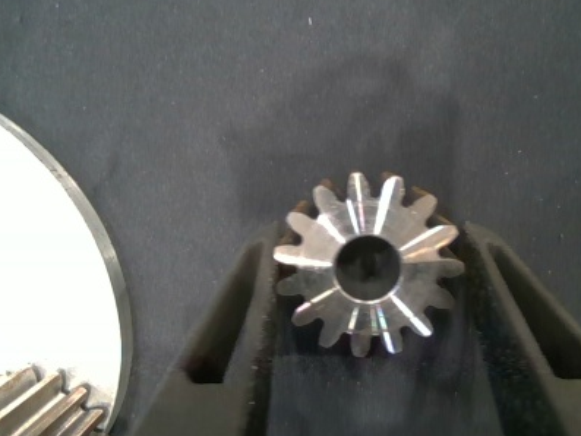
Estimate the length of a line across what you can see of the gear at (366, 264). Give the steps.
Physical size ≈ 3.8 cm
Edges: (346, 333), (394, 176)
Size in pixels = √((394 - 346)² + (333 - 176)²) = 164 px
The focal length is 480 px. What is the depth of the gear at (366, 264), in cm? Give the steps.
Distance from the camera = focal length × physical size / size in pixels = 480 × 3.8 / 164 = 11.1 cm
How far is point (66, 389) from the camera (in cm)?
13.2
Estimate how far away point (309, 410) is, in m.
0.140
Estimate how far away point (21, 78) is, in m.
0.123
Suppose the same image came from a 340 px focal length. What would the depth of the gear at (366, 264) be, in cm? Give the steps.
Distance from the camera = focal length × physical size / size in pixels = 340 × 3.8 / 164 = 7.9 cm
